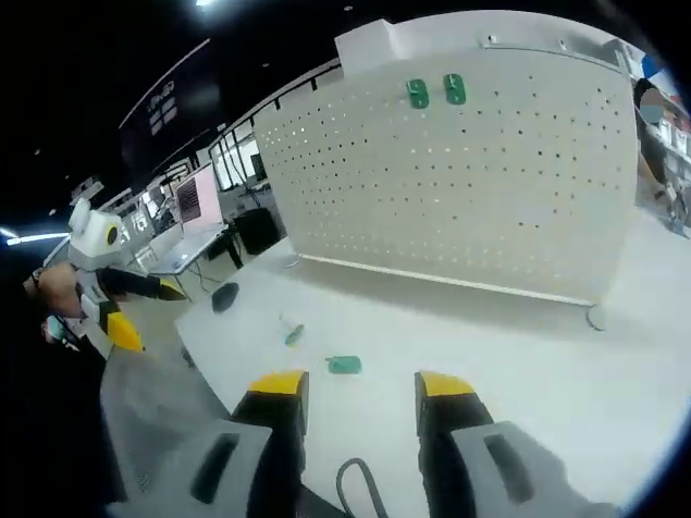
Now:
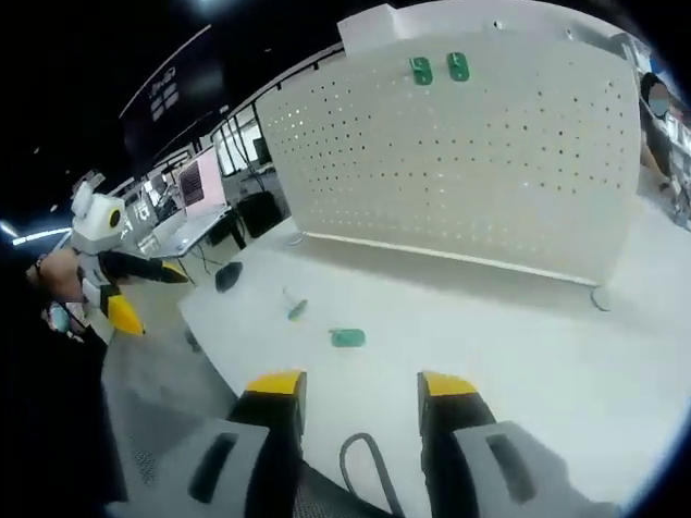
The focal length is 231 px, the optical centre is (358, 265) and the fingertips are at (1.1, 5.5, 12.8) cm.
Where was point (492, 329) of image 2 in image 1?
[488, 354]
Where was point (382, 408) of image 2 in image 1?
[378, 433]
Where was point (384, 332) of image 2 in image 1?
[381, 358]
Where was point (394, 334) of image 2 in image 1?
[390, 360]
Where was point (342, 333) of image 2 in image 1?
[339, 360]
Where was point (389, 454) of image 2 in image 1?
[381, 477]
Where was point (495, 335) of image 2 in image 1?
[491, 360]
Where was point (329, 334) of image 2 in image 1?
[325, 361]
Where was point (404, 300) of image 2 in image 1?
[400, 326]
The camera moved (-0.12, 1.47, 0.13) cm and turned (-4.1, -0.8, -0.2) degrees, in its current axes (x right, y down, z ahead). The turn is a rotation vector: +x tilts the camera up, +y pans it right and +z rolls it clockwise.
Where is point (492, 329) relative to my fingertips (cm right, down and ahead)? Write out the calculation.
In image 1: (488, 354)
Lens distortion: too large to triangulate
Depth ≈ 25.4 cm
Right of the camera ≈ 17.3 cm
Down from the camera ≈ 8.3 cm
From the fingertips = (right, down, depth) − fingertips = (17.3, 8.3, 25.4) − (1.1, 5.5, 12.8) = (16.2, 2.8, 12.6) cm
Between the fingers? no
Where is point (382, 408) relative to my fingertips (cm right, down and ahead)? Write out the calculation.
In image 1: (378, 433)
Lens distortion: too large to triangulate
Depth ≈ 21.3 cm
Right of the camera ≈ 2.6 cm
Down from the camera ≈ 15.5 cm
From the fingertips = (right, down, depth) − fingertips = (2.6, 15.5, 21.3) − (1.1, 5.5, 12.8) = (1.5, 10.0, 8.5) cm
Between the fingers? no
